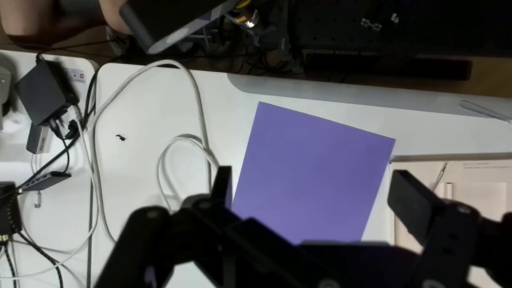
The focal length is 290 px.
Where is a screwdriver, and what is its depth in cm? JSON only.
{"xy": [439, 176], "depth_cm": 47.9}
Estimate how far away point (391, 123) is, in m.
0.516
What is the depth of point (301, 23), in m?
0.515
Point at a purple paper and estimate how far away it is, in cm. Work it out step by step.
Location: (316, 159)
Edge pixels: (243, 161), (375, 199)
Apparent size = √((375 − 243)² + (199 − 161)²) = 137 px
True size ≈ 26.0 cm
Distance from the camera = focal length × true size / apparent size = 290 × 26.0 / 137 = 55.0 cm
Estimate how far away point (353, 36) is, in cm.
50.3
